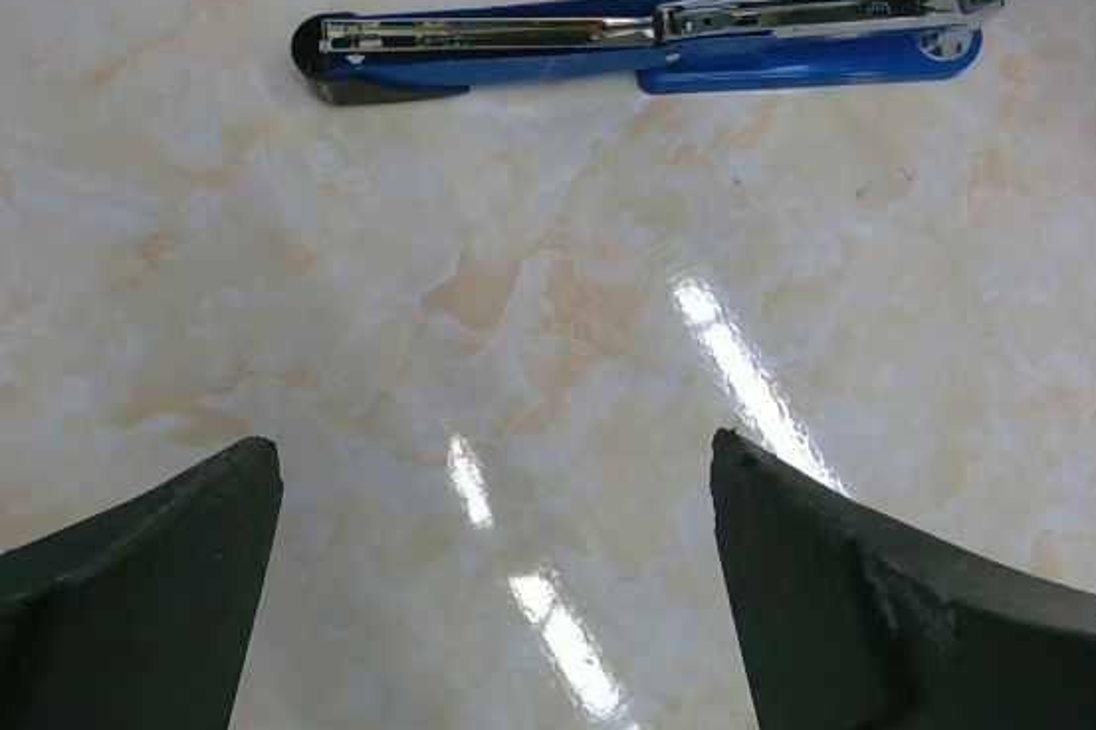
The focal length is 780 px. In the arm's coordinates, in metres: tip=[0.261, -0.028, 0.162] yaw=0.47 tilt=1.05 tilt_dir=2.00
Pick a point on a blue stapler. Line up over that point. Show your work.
Blue stapler: pixel (914, 28)
Where the gripper would land: (468, 476)
Error right in the picture ≈ 0.176 m
Error up in the picture ≈ 0.176 m
Picture right, in the arm's axes = (cos(yaw), sin(yaw)) = (cos(0.47), sin(0.47)) = (0.892, 0.453)
Picture up, in the arm's axes = (-sin(yaw), cos(yaw)) = (-0.453, 0.892)
Move = error right × picture right + error up × picture up = 0.176 × (0.892, 0.453) + 0.176 × (-0.453, 0.892) = (0.077, 0.237) m
Goal = tip + move = (0.261, -0.028) + (0.077, 0.237) = (0.338, 0.209) m
Distance to move = √(0.077² + 0.237²) = 0.249 m
Lined up already (within 0.02 m)? 0.249 ≥ 0.02, so no
